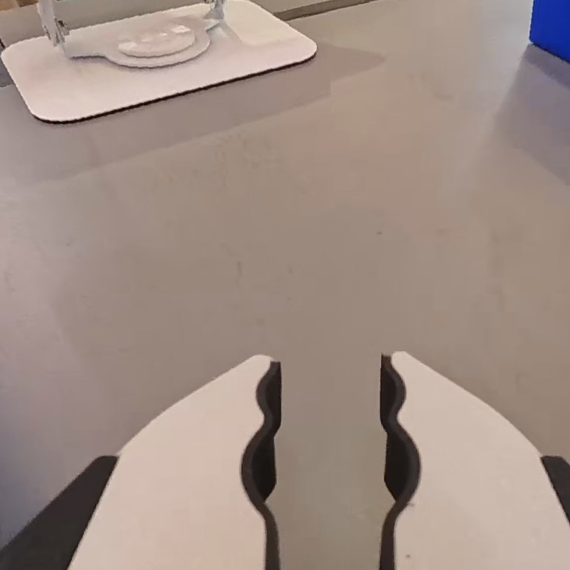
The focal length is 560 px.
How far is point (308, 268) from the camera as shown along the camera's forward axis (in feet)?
0.95

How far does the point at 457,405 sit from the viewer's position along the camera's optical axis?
101mm

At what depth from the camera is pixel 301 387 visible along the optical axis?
0.23 m

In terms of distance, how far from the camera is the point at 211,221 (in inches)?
12.93

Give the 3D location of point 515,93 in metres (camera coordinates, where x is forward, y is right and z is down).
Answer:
(0.425, 0.168, -0.132)

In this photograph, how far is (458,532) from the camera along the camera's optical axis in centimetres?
7.2

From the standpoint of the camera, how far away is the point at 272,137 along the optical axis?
0.40 meters

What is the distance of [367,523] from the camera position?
0.586ft

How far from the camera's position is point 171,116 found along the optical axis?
43.3 centimetres

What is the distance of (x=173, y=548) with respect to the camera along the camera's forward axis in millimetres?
73
